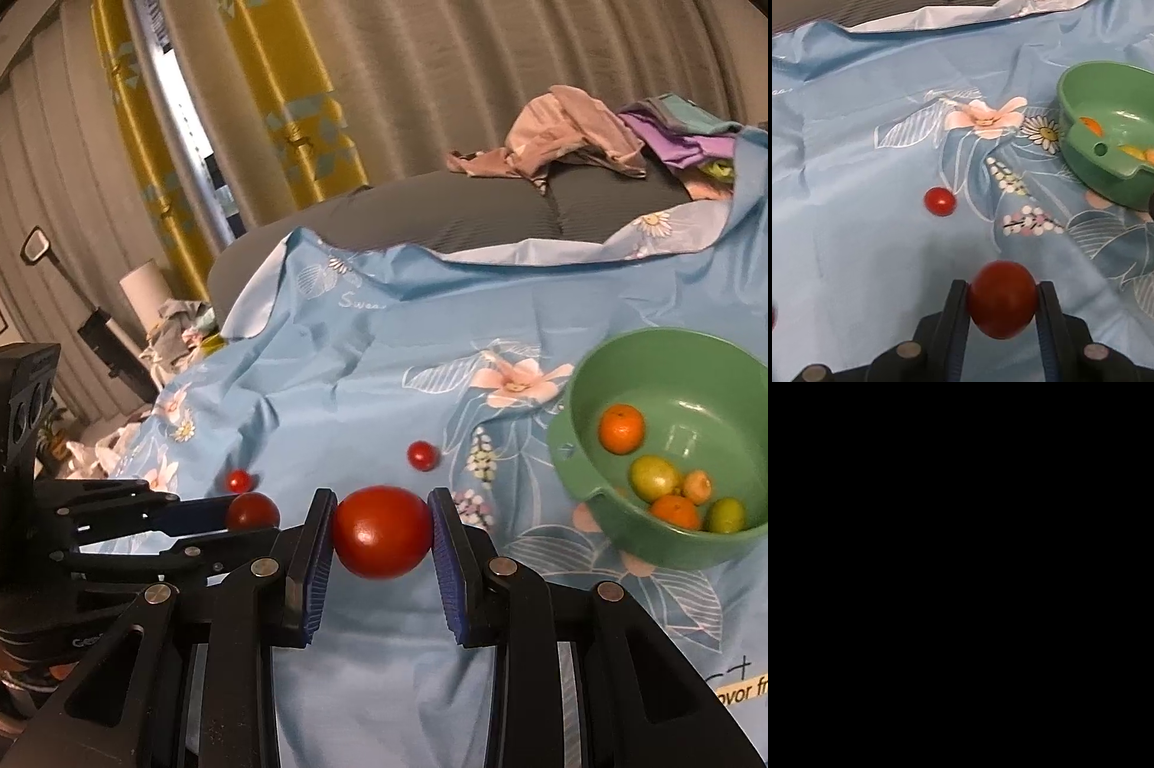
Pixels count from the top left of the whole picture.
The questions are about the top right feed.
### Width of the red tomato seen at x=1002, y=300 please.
A gripper closing on the red tomato seen at x=1002, y=300 needs an opening of about 27 millimeters.

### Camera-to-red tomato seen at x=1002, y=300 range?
From where the picture was taken, the red tomato seen at x=1002, y=300 is about 102 millimeters away.

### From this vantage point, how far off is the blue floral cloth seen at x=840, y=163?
Relative to the camera, the blue floral cloth seen at x=840, y=163 sits at a depth of 290 millimeters.

